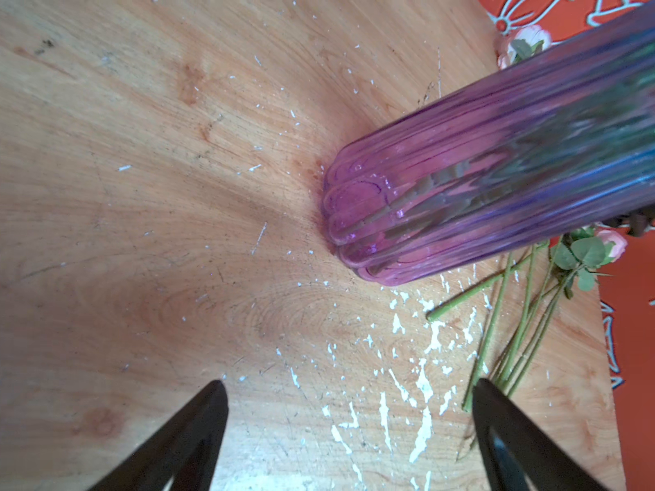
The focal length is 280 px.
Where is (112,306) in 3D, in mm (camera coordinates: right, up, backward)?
(-99, -26, -136)

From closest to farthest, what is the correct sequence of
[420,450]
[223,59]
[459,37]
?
[223,59], [420,450], [459,37]

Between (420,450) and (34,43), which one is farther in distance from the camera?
(420,450)

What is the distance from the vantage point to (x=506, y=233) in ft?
0.405

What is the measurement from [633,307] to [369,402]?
0.726 meters

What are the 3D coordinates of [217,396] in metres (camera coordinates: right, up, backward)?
(-0.035, -0.045, -0.093)

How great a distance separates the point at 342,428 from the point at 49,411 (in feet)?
0.485

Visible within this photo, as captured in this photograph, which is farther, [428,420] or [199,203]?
[428,420]

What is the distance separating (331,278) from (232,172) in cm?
9.3

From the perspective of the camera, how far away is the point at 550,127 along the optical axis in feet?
0.313

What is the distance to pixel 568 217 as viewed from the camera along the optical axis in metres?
0.107

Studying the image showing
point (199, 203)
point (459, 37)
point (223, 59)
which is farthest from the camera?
point (459, 37)

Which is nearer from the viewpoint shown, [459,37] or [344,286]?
[344,286]

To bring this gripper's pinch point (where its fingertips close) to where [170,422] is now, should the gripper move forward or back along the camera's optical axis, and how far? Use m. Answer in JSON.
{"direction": "back", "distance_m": 0.019}

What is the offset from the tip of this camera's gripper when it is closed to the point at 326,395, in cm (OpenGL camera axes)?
(-0.6, -4.4, -8.9)

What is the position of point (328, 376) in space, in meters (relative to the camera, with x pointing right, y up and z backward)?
(0.001, -0.082, -0.188)

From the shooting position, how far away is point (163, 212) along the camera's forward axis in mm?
152

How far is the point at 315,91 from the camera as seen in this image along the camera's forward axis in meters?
0.218

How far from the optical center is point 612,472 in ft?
1.393

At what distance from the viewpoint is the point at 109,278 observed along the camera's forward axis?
0.137 meters

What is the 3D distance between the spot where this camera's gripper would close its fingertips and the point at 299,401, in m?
0.093

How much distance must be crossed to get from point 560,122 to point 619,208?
0.039 meters

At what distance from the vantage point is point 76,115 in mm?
139

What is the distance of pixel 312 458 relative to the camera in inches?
6.83

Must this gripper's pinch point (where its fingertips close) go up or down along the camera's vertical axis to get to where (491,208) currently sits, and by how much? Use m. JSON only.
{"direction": "up", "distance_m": 0.064}

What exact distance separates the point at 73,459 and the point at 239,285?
0.294 ft

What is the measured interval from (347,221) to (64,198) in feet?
0.456
